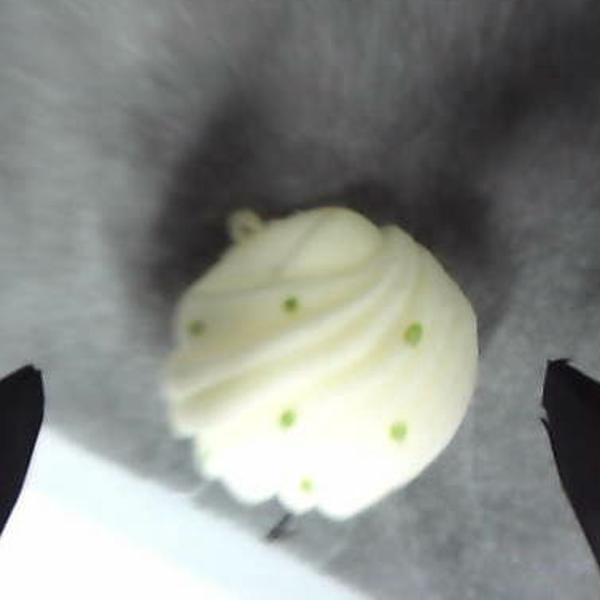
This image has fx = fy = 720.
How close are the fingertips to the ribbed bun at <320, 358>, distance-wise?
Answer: 0.008 metres
